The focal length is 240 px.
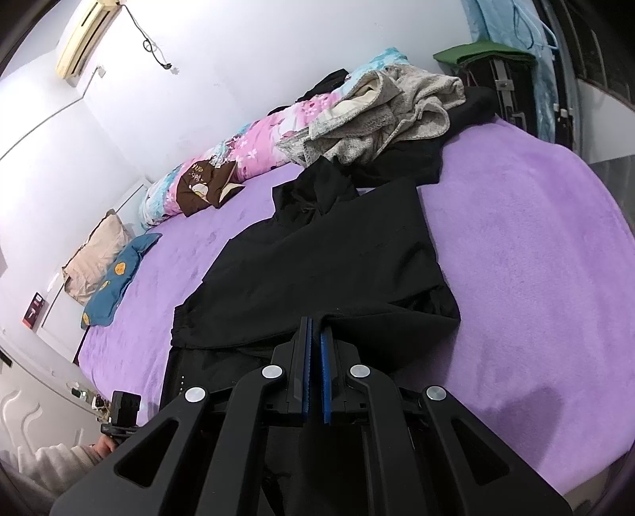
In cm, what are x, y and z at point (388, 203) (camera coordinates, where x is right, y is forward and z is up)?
(12.4, 37.9, 10.1)

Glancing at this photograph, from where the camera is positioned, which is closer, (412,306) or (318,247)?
(412,306)

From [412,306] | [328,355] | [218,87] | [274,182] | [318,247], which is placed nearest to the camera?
[328,355]

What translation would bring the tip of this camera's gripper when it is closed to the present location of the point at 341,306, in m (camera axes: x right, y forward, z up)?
(0.036, 0.186, -0.017)

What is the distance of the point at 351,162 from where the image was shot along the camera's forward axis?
1.728 feet

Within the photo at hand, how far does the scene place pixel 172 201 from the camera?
1217 mm

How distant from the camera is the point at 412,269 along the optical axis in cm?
29.4

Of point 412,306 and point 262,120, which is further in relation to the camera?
point 262,120

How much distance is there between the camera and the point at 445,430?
5.0 cm

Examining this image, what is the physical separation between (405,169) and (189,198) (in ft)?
3.417

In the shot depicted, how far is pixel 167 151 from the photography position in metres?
1.388

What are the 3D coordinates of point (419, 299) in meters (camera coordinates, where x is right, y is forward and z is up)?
(0.122, 0.262, -0.039)

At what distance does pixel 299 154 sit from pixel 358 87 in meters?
0.240

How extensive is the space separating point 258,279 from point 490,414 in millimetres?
409

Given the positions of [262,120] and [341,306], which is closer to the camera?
[341,306]

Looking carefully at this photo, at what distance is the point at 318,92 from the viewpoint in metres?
0.939

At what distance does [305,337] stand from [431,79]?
68.8 cm

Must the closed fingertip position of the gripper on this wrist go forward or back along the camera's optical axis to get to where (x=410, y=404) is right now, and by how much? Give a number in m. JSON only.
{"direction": "back", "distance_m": 0.061}

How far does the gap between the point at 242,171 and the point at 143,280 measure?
684 mm

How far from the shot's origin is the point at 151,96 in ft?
3.489

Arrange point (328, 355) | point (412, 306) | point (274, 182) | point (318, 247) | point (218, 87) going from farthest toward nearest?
point (218, 87)
point (274, 182)
point (318, 247)
point (412, 306)
point (328, 355)

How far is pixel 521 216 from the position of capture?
240 mm

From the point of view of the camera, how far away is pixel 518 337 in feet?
0.585

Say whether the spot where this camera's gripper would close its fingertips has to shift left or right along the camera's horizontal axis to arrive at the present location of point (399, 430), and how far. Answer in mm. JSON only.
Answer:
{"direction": "right", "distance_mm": 22}

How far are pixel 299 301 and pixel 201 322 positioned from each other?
23.8 centimetres

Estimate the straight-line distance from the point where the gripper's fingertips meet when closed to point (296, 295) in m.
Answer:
0.244

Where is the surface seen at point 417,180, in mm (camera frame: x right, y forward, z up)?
(206, 432, 166)
